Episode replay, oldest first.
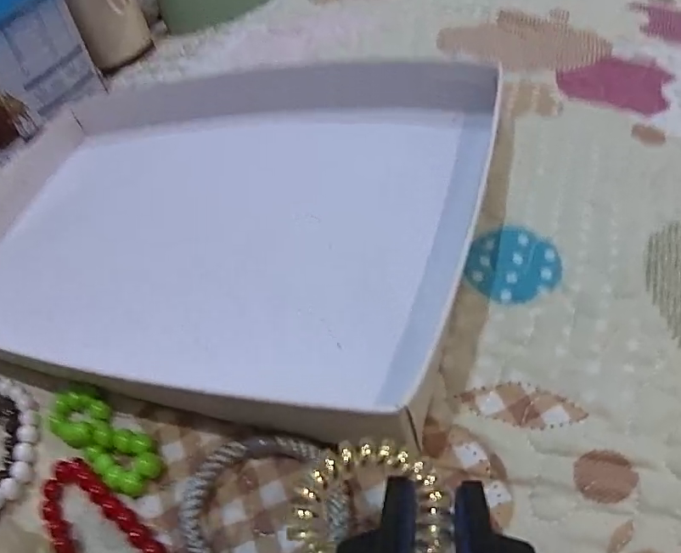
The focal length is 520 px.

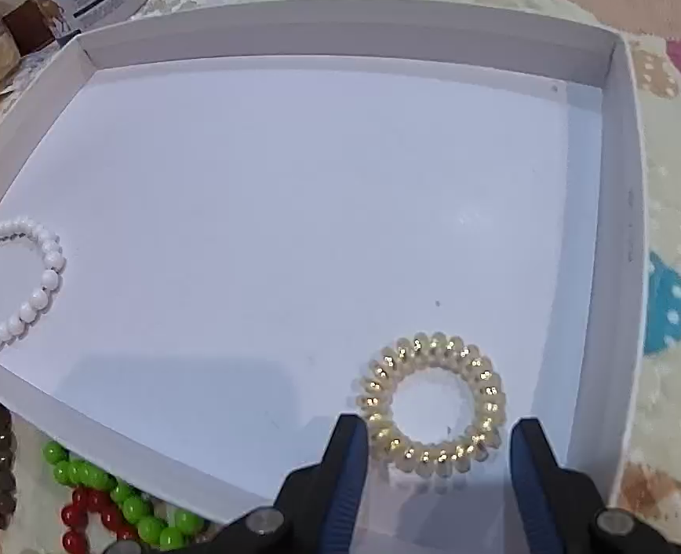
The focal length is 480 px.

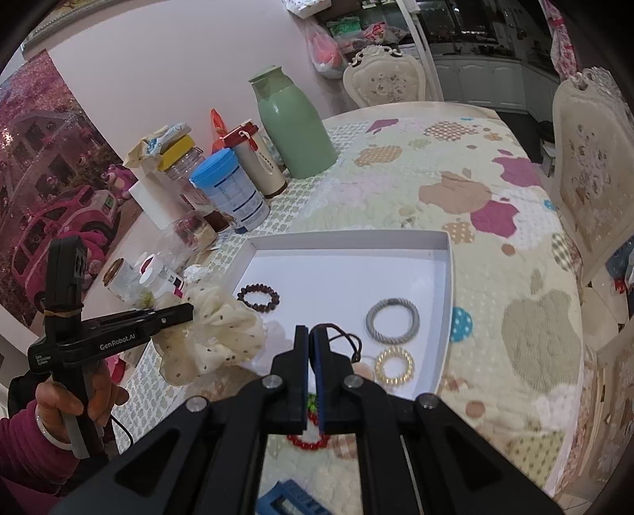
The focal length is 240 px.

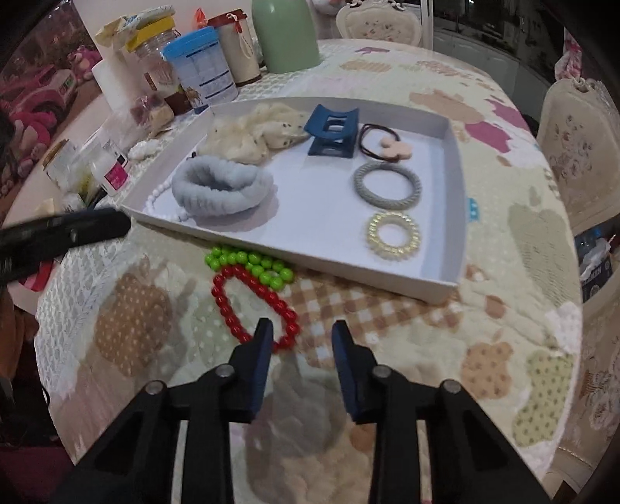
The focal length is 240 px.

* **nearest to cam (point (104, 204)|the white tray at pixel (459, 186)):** white tray at pixel (459, 186)
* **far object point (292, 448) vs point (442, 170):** point (442, 170)
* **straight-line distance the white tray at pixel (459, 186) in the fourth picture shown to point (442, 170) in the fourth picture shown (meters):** 0.05
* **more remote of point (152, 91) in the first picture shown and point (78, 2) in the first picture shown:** point (78, 2) in the first picture shown
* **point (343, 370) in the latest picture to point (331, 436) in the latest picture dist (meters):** 0.07
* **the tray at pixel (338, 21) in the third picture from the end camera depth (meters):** 0.21
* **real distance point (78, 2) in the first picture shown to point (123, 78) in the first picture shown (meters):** 0.10
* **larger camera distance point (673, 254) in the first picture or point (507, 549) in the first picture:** point (673, 254) in the first picture
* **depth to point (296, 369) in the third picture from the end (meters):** 0.15
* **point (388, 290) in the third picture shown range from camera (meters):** 0.28
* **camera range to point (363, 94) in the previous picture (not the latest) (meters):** 1.10
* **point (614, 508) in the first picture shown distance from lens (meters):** 0.13
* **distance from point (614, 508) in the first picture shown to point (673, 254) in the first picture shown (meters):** 0.12
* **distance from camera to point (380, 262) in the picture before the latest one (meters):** 0.31
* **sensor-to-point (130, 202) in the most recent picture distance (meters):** 0.23
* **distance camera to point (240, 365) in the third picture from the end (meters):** 0.16
